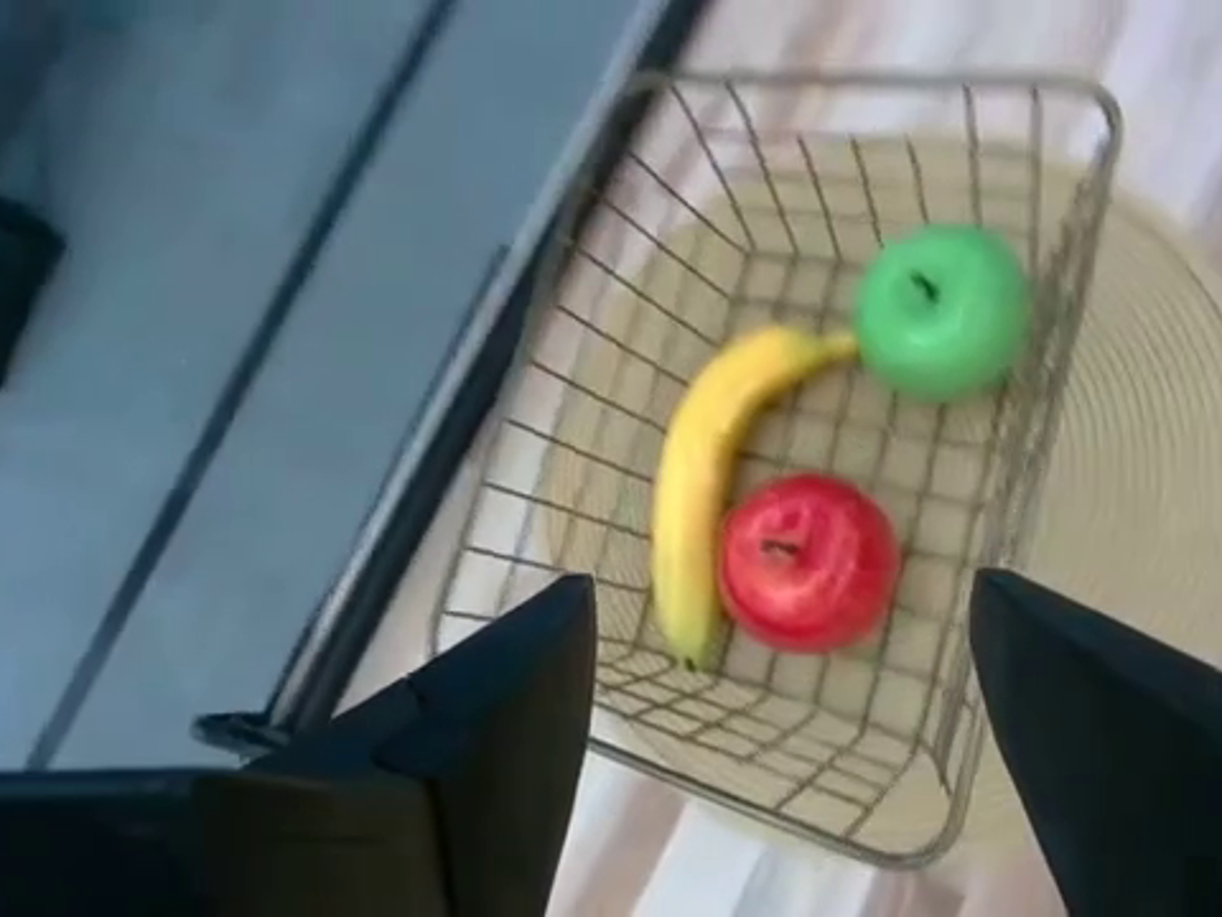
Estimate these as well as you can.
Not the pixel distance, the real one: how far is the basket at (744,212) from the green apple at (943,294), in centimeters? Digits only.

17.1

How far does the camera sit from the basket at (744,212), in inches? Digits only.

19.2

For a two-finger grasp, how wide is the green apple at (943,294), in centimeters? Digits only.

7.5

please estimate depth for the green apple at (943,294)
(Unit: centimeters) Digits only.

35.7

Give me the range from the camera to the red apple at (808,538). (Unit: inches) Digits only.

13.8

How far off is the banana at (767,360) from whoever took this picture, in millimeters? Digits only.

419

